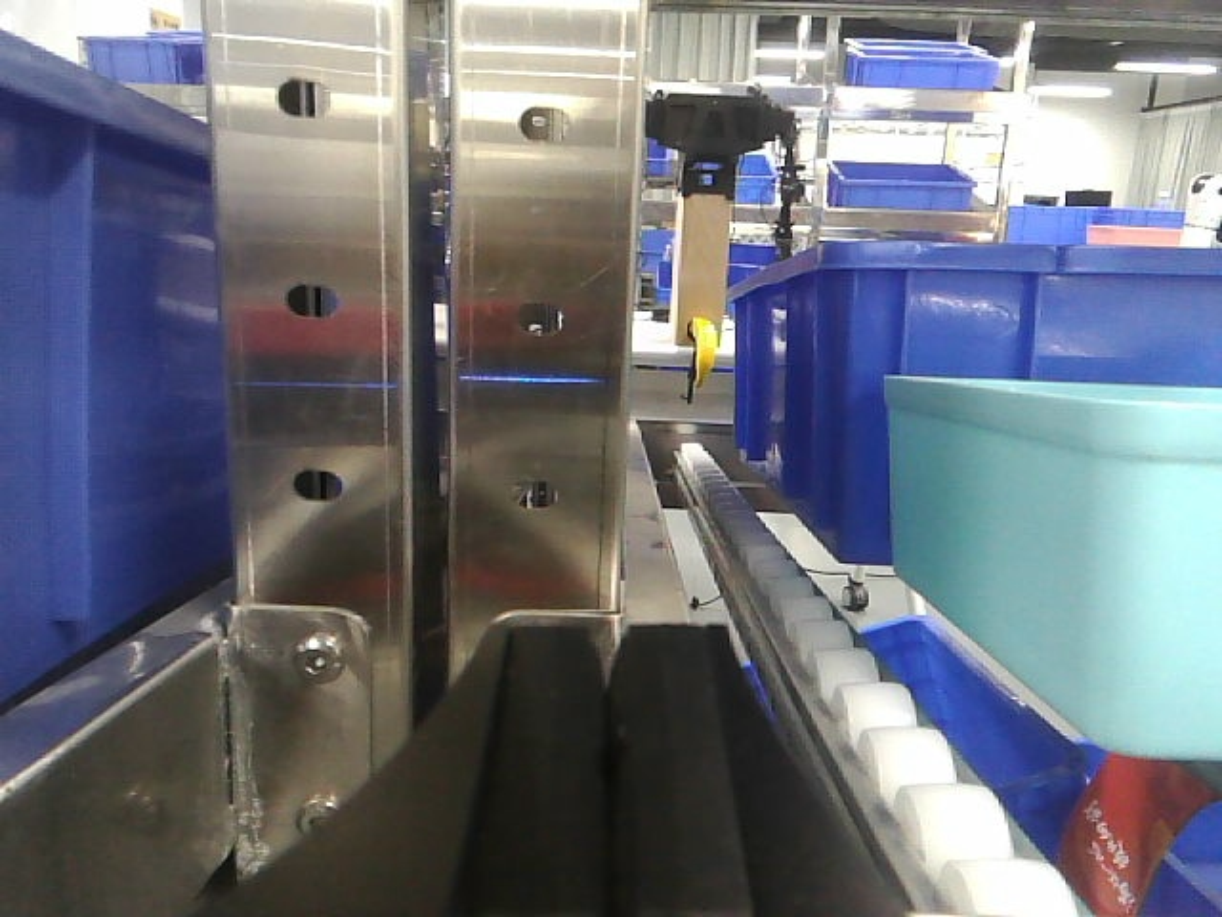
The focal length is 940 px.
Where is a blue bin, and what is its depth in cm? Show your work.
Pixel: (111, 396)
Edge pixels: (115, 85), (115, 627)
Span in pixels = 627 - 85 = 542 px
True span ≈ 15.2 cm
Depth = focal length × true span / span in pixels = 940 × 15.2 / 542 = 26.4 cm
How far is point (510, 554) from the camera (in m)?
0.264
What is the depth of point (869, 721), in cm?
30.9
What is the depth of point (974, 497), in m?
0.356
